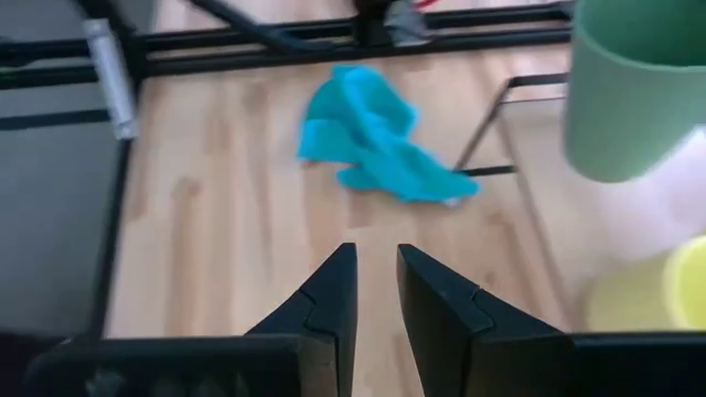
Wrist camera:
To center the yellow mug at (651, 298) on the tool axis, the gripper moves 16.2cm right and 7.0cm down.
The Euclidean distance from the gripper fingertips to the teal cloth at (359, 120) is 37.4cm.
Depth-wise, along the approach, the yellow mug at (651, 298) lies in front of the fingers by 7.6cm.
